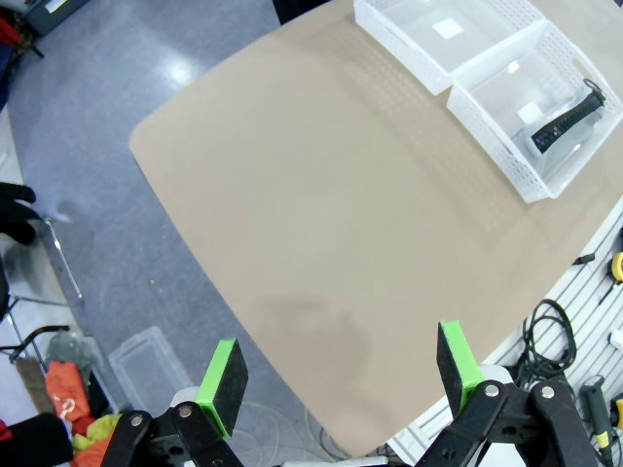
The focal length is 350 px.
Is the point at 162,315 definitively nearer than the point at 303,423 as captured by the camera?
No

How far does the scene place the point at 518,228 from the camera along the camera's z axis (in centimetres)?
45.6

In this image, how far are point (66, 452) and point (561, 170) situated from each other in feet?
5.478

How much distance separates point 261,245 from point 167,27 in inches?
72.10

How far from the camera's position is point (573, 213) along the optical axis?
45.6 centimetres

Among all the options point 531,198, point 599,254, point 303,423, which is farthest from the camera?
point 303,423

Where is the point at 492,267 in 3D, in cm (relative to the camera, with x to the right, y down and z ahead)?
(24.8, 3.9, 45.0)

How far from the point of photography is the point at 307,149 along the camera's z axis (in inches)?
19.16

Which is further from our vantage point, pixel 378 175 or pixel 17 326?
pixel 17 326

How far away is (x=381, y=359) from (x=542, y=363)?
0.358 m

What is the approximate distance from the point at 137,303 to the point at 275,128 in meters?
1.227

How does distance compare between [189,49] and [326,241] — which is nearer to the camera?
[326,241]

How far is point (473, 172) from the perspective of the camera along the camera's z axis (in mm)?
472

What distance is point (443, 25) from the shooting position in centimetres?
51.5

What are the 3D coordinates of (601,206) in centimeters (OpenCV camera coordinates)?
(48.5, -5.5, 45.5)

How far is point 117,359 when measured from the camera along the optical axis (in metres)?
1.350

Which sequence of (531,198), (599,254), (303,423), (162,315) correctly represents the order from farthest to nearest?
(162,315), (303,423), (599,254), (531,198)

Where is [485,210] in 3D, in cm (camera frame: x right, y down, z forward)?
(24.4, -4.1, 46.3)

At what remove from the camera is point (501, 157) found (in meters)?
0.444

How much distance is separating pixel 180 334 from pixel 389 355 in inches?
45.70

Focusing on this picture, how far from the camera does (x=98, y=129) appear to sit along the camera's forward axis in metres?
1.537

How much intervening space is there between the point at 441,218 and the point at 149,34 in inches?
77.58

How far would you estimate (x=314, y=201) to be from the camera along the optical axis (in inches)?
18.67
